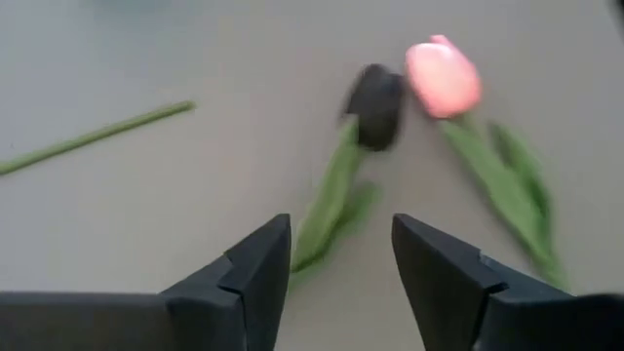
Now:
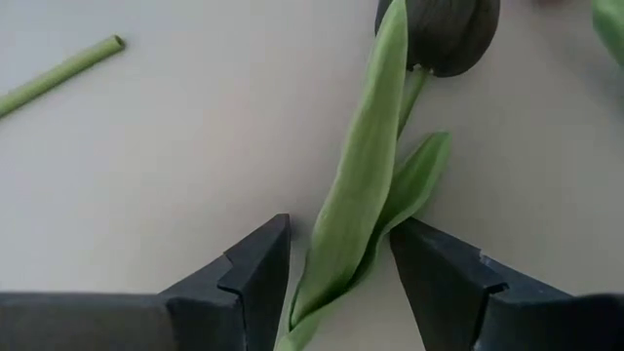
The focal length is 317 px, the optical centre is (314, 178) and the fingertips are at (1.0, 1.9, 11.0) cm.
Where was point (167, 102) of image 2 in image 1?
[213, 145]
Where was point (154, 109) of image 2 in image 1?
[203, 148]
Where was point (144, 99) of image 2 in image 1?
[198, 141]
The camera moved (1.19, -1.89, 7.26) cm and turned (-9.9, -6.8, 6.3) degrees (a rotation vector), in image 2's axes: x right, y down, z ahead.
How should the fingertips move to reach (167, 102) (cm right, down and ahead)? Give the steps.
Match in image 1: (213, 145)
Lens distortion: small
Corrected for the turn = (213, 145) rotated by (9.9, 6.8, -6.3) degrees = (245, 99)
Parallax in x = 245 - 167 = 78 px
Pixels from centre = 245 - 314 = -69 px
Depth = (focal length × move right - pixels from centre × move ahead) / parallax = (317 × 1.19 - (-69) × 7.26) / 78 = (377.23 - (-500.94)) / 78 = 878.17 / 78 = 11.3 cm
Right of the camera = (x - centre x) × depth / focal length = (167 - 314) × 11.3 / 317 = -5.2 cm
Down from the camera = (y - centre y) × depth / focal length = (102 - 178) × 11.3 / 317 = -2.7 cm
Offset = (right, down, depth) - fingertips = (-5.2, -2.7, 11.3) - (1.0, 1.9, 11.0) = (-6.2, -4.6, 0.3) cm
Between the fingers? no
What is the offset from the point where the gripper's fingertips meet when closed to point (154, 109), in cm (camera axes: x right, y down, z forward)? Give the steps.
Match in image 1: (203, 148)
Lens distortion: small
Corrected for the turn = (203, 148) rotated by (9.9, 6.8, -6.3) degrees = (236, 104)
Parallax in x = 236 - 154 = 82 px
Pixels from centre = 236 - 314 = -78 px
Depth = (focal length × move right - pixels from centre × move ahead) / parallax = (317 × 1.19 - (-78) × 7.26) / 82 = (377.23 - (-566.28)) / 82 = 943.51 / 82 = 11.5 cm
Right of the camera = (x - centre x) × depth / focal length = (154 - 314) × 11.5 / 317 = -5.8 cm
Down from the camera = (y - centre y) × depth / focal length = (109 - 178) × 11.5 / 317 = -2.5 cm
Offset = (right, down, depth) - fingertips = (-5.8, -2.5, 11.5) - (1.0, 1.9, 11.0) = (-6.8, -4.4, 0.5) cm
Between the fingers? no
